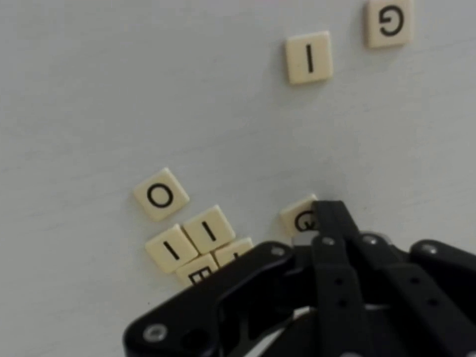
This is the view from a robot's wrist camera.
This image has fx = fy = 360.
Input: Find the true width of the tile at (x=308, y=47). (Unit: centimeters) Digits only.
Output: 1.9
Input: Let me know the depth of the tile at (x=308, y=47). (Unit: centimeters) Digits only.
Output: 15.0
